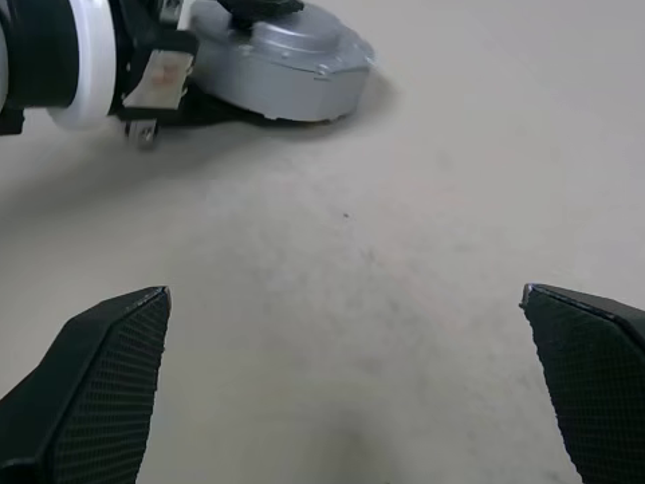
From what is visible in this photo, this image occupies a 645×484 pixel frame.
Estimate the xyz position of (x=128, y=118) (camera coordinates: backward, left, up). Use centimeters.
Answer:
(-20.1, 7.6, 4.8)

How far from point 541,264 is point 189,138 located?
153 millimetres

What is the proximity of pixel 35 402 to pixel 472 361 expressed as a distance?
136 millimetres

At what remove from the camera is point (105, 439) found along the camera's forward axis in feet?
0.221

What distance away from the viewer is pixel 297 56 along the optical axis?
0.704 feet

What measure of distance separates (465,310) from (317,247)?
57 millimetres

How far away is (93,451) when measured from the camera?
0.211 ft

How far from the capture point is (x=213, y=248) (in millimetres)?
196

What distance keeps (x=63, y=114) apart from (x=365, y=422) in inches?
5.99

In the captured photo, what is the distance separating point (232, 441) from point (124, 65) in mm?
133

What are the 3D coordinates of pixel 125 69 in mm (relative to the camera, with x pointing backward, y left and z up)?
(-184, 71, 62)

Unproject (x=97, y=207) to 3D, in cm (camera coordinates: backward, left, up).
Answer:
(-20.6, 9.0, 1.4)

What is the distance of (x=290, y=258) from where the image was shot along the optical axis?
7.68 inches

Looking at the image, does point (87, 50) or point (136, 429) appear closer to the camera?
point (136, 429)

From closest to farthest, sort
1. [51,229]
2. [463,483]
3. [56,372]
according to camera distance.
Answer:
[56,372] < [463,483] < [51,229]

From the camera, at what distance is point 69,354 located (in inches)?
2.69

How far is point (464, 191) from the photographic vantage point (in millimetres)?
218

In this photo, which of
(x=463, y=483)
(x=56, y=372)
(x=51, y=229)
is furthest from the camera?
(x=51, y=229)

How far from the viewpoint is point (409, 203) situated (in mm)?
213

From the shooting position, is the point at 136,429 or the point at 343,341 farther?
the point at 343,341

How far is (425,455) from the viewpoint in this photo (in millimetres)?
148

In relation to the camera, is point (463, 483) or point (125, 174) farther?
point (125, 174)

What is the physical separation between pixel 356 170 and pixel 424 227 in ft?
0.131
